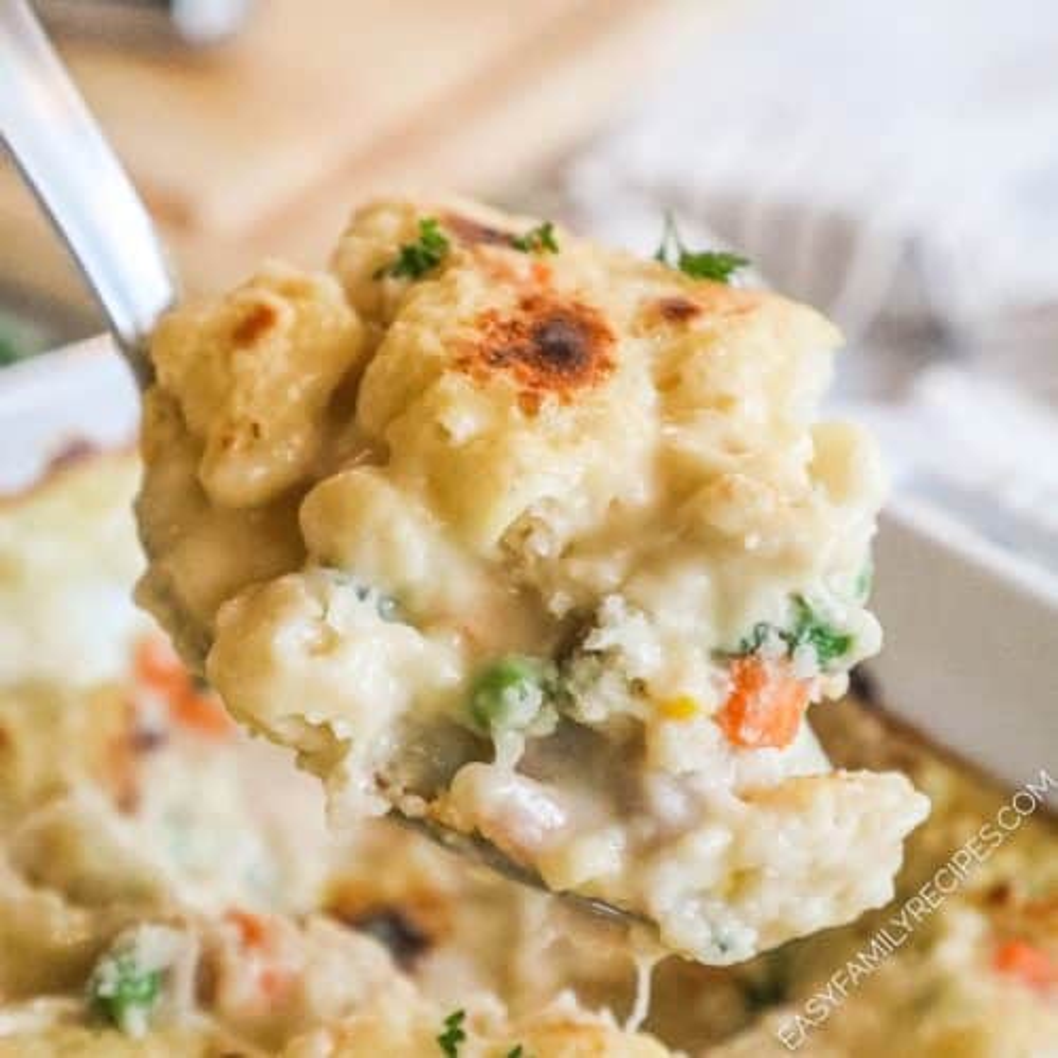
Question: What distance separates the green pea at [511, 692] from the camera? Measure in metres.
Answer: Roughly 0.239 m.

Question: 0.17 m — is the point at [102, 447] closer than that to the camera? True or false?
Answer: False.

